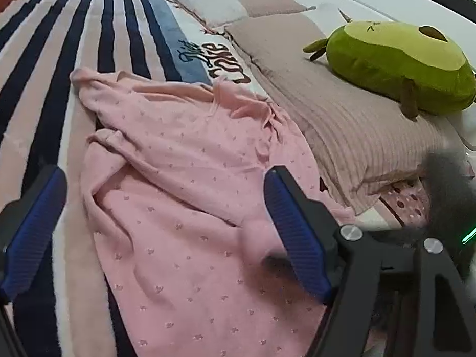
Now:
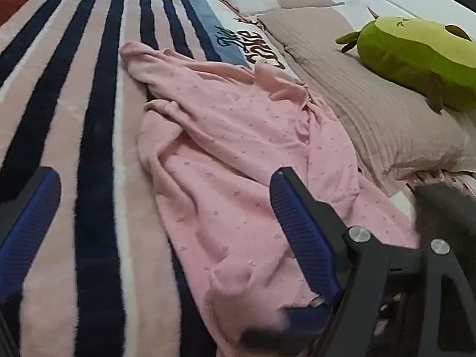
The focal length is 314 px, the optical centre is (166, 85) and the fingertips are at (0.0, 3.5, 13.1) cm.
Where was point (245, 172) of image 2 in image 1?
[192, 203]
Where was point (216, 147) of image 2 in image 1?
[160, 178]
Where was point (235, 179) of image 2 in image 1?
[179, 211]
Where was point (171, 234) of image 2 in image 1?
[107, 273]
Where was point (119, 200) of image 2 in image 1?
[58, 239]
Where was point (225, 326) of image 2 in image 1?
out of view
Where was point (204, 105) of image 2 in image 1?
[151, 133]
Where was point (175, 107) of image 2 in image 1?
[119, 138]
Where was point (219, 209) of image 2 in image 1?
[155, 247]
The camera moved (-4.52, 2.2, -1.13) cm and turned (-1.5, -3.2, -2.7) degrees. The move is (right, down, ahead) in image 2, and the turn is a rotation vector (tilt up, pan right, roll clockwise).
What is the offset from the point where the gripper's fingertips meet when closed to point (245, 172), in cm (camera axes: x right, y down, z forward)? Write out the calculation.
Same point in image 1: (192, 203)
Lens distortion: too large to triangulate
Depth by eye ≈ 31.9 cm
Right of the camera ≈ 8.5 cm
Down from the camera ≈ 9.2 cm
Offset = (right, down, depth) - fingertips = (8.5, 9.2, 31.9) - (0.0, 3.5, 13.1) = (8.5, 5.7, 18.8) cm
Is that point where the fingertips would close? no
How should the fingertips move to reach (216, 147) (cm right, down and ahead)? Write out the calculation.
Same point in image 1: (160, 178)
Lens distortion: small
Corrected for the turn = (160, 178) rotated by (1.5, 3.2, 2.7) degrees = (173, 169)
Disparity in x = 173 - 216 = -43 px
Pixels from centre = 173 - 166 = 7 px
Depth = (focal length * move right - pixels from centre * move ahead) / disparity = (314 * (-4.52) - 7 * (-1.13)) / (-43) = (-1419.28 - (-7.91)) / (-43) = -1411.37 / (-43) = 32.8 cm
Right of the camera = (x - centre x) * depth / focal length = (216 - 166) * 32.8 / 314 = 5.2 cm
Down from the camera = (y - centre y) * depth / focal length = (147 - 85) * 32.8 / 314 = 6.5 cm
Offset = (right, down, depth) - fingertips = (5.2, 6.5, 32.8) - (0.0, 3.5, 13.1) = (5.2, 3.0, 19.7) cm
Is that point where the fingertips would close? no
